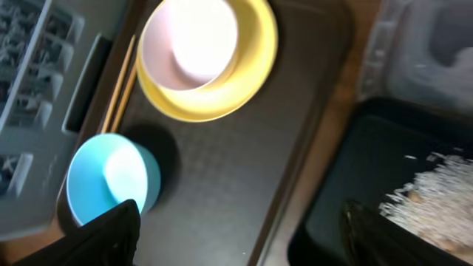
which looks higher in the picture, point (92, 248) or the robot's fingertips the robot's fingertips
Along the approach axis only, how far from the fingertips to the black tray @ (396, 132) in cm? 15 cm
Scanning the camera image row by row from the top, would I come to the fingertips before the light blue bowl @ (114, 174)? no
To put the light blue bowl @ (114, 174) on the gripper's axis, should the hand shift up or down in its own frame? down
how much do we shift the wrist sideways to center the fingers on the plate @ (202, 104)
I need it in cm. 4 cm left
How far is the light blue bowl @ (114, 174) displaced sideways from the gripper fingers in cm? 17 cm left
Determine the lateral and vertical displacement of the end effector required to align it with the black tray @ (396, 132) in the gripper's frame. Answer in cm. 17 cm right, then 3 cm down
